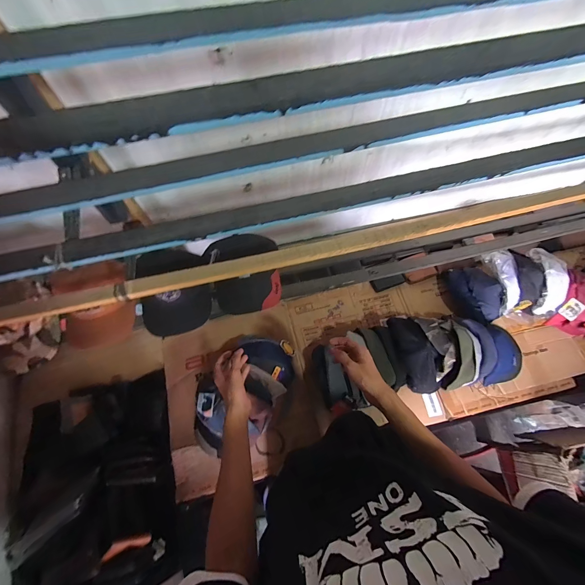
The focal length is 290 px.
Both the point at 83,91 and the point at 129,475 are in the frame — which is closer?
the point at 83,91

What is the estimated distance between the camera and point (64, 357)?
885mm

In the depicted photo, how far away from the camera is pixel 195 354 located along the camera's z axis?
0.936 meters

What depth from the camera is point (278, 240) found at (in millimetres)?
1105

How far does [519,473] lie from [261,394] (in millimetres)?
812

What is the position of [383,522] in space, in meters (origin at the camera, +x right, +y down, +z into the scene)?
(0.101, 0.255, 0.317)

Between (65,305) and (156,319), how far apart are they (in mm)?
233

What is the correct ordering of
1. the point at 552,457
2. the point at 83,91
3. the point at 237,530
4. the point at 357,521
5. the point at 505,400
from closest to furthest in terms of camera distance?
the point at 357,521 < the point at 237,530 < the point at 83,91 < the point at 552,457 < the point at 505,400

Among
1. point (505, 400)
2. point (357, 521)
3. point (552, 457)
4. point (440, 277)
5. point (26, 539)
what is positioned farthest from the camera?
point (440, 277)

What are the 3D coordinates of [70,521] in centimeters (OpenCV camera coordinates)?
(-52.0, 53.6, 66.8)

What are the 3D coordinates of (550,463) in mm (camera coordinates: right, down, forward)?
(688, 457, 762)

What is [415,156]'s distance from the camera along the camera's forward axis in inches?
34.36

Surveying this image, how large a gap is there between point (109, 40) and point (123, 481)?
945 millimetres

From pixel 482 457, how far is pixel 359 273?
125.0 centimetres

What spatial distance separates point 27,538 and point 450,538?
963 mm

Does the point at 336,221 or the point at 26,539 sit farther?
the point at 336,221

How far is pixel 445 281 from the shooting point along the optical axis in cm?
98.4

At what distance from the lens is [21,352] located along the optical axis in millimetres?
656

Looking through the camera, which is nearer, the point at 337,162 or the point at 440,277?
the point at 337,162

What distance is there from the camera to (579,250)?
1.069 meters

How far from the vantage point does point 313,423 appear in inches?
33.07

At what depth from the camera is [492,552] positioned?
0.239m

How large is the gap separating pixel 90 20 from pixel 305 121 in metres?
0.429
